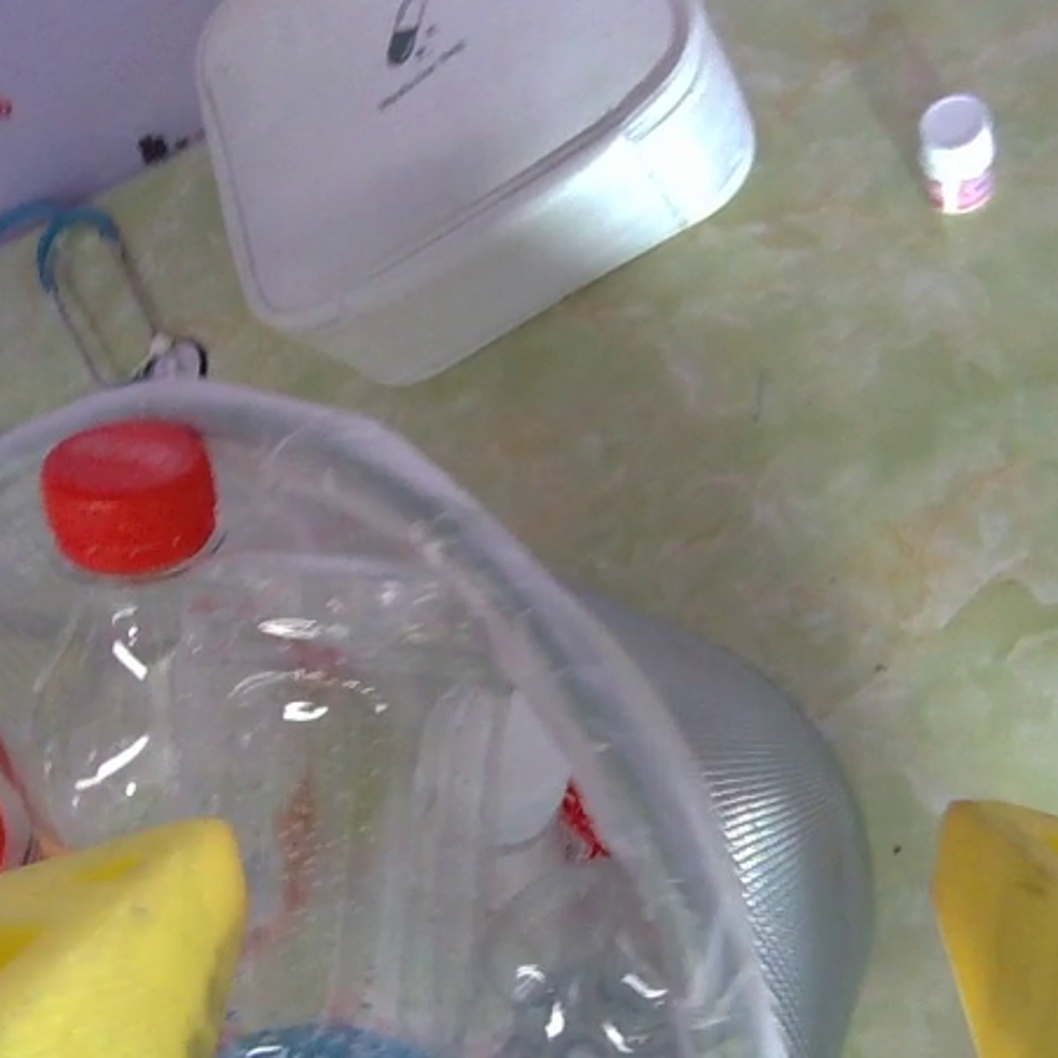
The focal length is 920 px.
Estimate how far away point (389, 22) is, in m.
0.46
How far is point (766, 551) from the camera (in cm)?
41.0
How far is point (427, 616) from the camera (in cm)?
15.4
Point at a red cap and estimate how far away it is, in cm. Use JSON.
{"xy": [129, 485], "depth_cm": 16.5}
